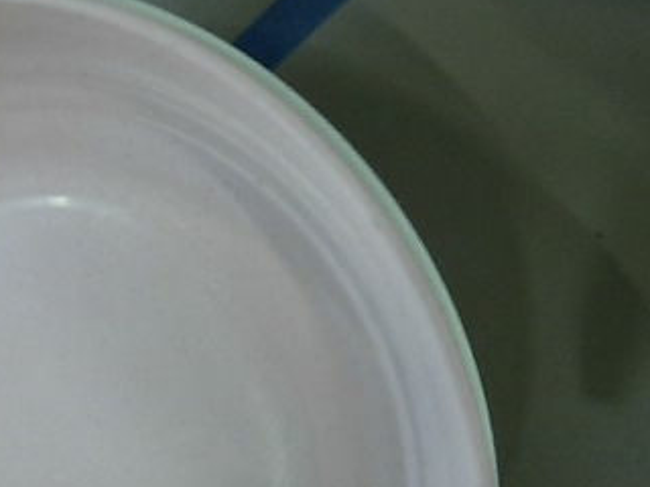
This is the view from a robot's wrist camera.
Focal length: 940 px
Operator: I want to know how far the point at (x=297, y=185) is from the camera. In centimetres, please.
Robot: 18.0
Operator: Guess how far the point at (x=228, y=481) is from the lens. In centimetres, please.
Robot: 20.8
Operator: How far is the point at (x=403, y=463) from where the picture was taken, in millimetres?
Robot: 189
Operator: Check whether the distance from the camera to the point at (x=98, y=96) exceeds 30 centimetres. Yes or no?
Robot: No
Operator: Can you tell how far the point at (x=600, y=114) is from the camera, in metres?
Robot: 0.179
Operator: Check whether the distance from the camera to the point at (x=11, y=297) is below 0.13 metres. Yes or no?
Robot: No
